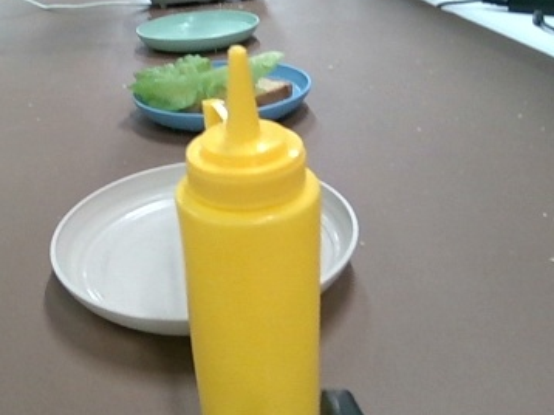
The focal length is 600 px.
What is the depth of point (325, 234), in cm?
39.8
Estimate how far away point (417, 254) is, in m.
0.386
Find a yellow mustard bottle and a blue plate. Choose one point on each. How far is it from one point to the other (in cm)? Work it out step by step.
Yellow mustard bottle: pixel (249, 192), depth ≈ 17.6 cm
Blue plate: pixel (180, 120), depth ≈ 59.3 cm
Offset across the image ≈ 7.1 cm
Depth offset = 59.3 - 17.6 = 41.7 cm
Distance = √(offset across the image² + depth offset²) = √(7.1² + 41.7²) = 42.3 cm
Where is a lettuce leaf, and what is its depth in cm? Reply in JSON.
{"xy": [174, 87], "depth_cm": 63.9}
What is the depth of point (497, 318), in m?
0.326
